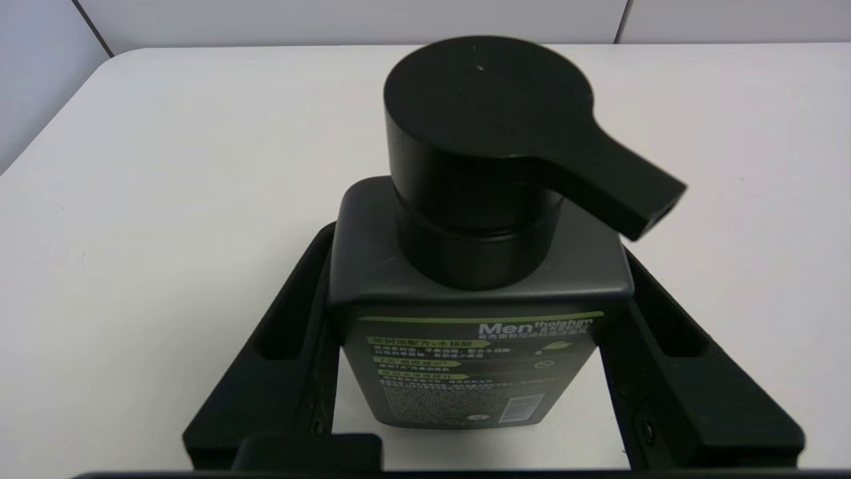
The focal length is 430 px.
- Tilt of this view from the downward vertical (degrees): 38
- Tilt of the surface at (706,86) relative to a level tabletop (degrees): 0
